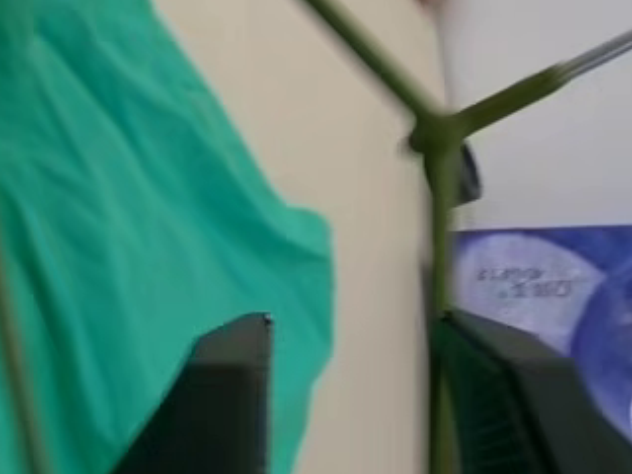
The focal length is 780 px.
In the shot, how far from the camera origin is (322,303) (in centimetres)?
42.3

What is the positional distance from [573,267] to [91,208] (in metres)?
0.418

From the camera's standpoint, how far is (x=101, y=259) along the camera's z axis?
0.262m

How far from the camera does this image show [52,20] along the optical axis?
0.948 ft

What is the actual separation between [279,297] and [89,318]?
6.07 inches

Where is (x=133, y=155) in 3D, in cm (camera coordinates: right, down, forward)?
(-7.3, -3.3, 31.0)

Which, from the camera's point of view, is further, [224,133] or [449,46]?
[449,46]

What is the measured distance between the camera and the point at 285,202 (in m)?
0.423

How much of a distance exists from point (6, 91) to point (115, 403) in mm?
107

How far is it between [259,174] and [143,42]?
93mm

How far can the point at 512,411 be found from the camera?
0.247 feet

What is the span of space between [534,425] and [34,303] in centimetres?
19.6

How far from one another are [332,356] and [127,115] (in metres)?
0.186

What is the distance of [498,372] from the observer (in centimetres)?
7.9

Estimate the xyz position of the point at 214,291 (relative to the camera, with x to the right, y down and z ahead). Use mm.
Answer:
(-44, 24, 338)

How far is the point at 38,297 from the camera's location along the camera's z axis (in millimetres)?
238

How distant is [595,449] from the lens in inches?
2.77

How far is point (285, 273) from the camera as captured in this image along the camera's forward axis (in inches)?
15.94

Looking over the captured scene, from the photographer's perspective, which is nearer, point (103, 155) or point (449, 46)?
point (103, 155)

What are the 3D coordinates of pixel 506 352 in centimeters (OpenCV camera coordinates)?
(2.0, 1.2, 8.3)
